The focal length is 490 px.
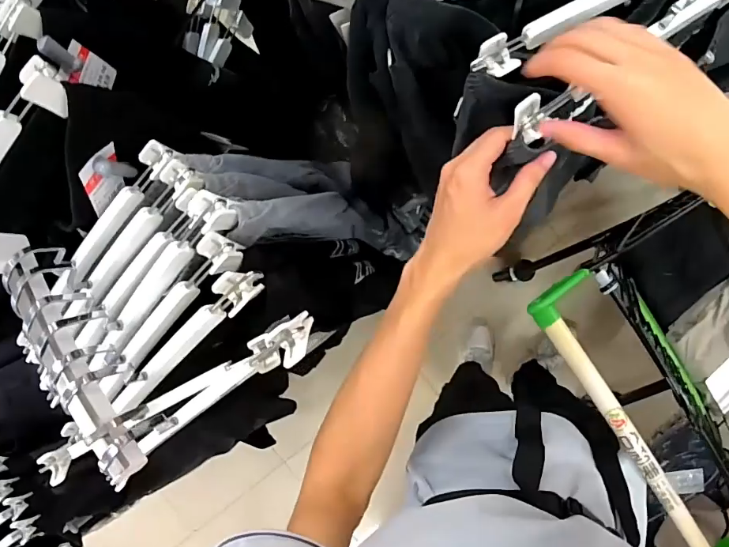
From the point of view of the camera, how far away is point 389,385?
0.41 metres

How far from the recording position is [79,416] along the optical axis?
30.7 cm

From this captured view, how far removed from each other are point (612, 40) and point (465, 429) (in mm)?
474

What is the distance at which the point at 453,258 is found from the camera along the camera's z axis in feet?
1.32

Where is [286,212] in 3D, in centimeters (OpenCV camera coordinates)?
(-7.8, -6.0, 47.5)

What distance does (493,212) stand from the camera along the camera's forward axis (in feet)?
1.27

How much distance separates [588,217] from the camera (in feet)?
4.93

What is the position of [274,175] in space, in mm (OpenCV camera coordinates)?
(-111, -116, 569)

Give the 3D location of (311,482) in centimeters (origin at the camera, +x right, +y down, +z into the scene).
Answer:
(-5.3, 17.8, 39.1)

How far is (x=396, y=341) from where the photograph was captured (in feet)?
1.34

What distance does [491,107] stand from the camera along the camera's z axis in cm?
42.7

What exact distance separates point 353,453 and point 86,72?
0.45 m

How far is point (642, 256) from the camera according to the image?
0.83 meters

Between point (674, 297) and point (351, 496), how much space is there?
2.507ft

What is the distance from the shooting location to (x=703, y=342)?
72.8 cm
